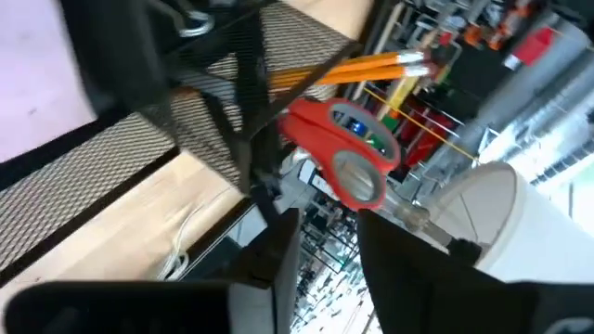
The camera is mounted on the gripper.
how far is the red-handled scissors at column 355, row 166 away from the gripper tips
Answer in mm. 88 millimeters
